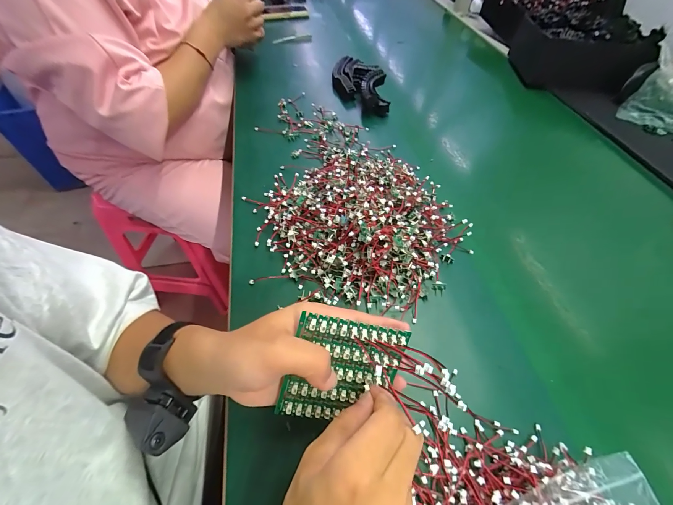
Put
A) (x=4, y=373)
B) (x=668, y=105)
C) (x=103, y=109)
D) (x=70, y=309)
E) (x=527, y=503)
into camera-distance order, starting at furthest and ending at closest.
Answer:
1. (x=668, y=105)
2. (x=103, y=109)
3. (x=70, y=309)
4. (x=527, y=503)
5. (x=4, y=373)

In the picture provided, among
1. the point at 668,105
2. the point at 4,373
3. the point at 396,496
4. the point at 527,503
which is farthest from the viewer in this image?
the point at 668,105

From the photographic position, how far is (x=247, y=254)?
0.375m

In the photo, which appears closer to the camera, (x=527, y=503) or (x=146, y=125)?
(x=527, y=503)

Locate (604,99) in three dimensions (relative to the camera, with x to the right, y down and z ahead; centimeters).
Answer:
(61.9, -35.3, 68.4)

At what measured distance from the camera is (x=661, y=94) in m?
0.591

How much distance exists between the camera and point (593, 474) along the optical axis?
0.211 metres

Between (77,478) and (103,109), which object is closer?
(77,478)

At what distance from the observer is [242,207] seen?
0.425 meters

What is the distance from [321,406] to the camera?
22.8cm

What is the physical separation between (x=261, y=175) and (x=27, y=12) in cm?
36.8

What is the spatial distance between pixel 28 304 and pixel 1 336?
0.146 feet

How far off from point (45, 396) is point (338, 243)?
0.268m

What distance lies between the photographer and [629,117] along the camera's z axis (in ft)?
2.013

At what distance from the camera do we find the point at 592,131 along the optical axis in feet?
2.359

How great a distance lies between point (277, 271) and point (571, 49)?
32.28 inches

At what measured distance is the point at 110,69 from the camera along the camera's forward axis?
1.464 feet

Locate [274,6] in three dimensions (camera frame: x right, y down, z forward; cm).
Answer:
(-20.8, -81.9, 98.5)

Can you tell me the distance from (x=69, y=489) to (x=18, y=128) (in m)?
1.712

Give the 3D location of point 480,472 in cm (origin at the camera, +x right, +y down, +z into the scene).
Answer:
(11.4, 17.4, 23.4)

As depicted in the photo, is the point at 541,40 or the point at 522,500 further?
the point at 541,40

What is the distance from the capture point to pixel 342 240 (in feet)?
1.114

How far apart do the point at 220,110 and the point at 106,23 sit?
0.739 ft
